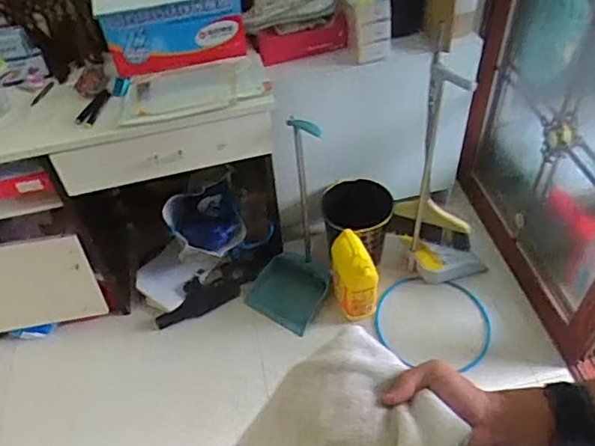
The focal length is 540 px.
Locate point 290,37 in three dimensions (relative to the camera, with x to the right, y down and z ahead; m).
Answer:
(-0.017, -0.436, 1.281)

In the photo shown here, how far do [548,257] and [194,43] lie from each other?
3.781ft

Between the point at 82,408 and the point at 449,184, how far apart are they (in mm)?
1310

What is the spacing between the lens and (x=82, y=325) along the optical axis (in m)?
1.72

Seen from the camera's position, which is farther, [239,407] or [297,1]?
[239,407]

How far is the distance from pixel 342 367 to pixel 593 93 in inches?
46.64

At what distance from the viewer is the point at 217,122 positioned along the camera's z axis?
1286 millimetres

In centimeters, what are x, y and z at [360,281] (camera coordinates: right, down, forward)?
(17.5, 16.3, 150.6)

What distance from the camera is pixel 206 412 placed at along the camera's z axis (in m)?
1.59

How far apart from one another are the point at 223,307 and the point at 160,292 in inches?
9.02

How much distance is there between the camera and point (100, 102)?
1329 mm

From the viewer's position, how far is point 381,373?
52.9 centimetres

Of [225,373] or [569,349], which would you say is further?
[225,373]

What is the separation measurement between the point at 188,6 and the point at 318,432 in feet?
3.27

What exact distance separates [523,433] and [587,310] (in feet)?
3.35

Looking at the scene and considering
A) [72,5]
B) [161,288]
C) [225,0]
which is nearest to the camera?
[225,0]

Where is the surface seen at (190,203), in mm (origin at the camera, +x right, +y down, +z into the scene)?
(-335, -60, 1707)

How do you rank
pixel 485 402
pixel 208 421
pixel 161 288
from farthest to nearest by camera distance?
pixel 161 288 > pixel 208 421 > pixel 485 402

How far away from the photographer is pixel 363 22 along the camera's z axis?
1.20m

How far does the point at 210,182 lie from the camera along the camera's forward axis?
1.68 metres

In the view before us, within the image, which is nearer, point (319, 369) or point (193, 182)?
point (319, 369)

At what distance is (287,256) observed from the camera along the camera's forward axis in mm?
1774

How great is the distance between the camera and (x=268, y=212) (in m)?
1.72
